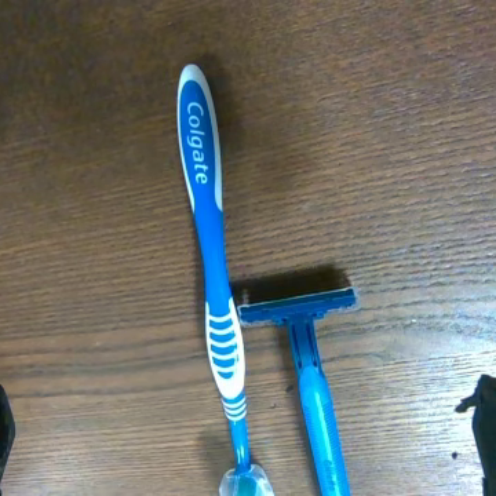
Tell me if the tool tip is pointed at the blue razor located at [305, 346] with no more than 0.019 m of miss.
no
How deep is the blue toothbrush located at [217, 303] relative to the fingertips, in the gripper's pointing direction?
0.064 m
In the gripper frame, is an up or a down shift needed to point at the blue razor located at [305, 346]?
down
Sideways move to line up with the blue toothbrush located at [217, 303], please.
0.003 m to the left
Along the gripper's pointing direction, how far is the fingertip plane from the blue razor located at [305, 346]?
0.054 m
